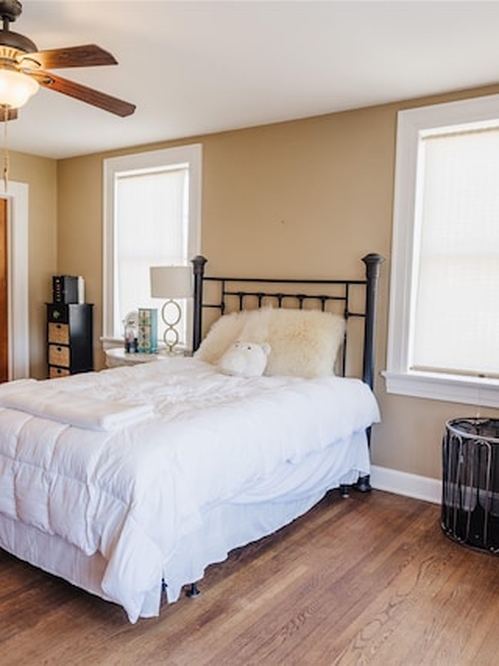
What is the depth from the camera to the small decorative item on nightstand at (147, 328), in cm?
468.4
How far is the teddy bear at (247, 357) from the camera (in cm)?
348.0
